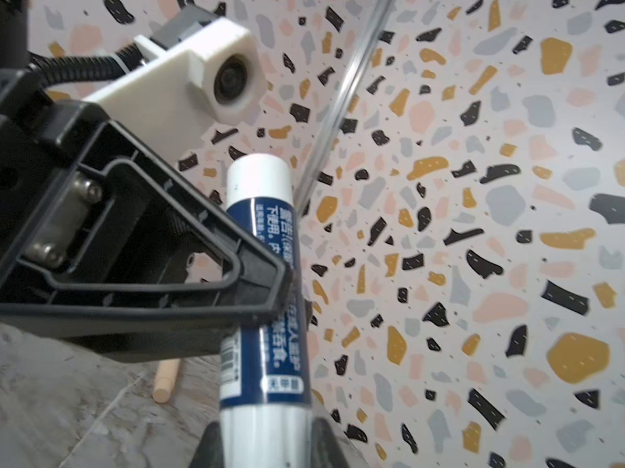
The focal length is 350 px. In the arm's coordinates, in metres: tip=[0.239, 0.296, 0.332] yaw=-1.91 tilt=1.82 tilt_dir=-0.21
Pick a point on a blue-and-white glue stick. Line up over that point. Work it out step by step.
Blue-and-white glue stick: at (263, 356)
Where the gripper would land: (264, 437)
Error right in the picture ≈ -0.009 m
Error up in the picture ≈ 0.000 m
Picture right, in the arm's axes = (cos(yaw), sin(yaw)) = (cos(-1.91), sin(-1.91)) = (-0.333, -0.943)
Picture up, in the arm's axes = (-sin(yaw), cos(yaw)) = (0.943, -0.333)
Move = error right × picture right + error up × picture up = -0.009 × (-0.333, -0.943) + 0.000 × (0.943, -0.333) = (0.003, 0.008) m
New position = tip + move = (0.239, 0.296) + (0.003, 0.008) = (0.242, 0.304) m
Length of the move = √(0.003² + 0.008²) = 0.009 m
Lined up before moving (within 0.02 m)? 0.009 < 0.02, so yes
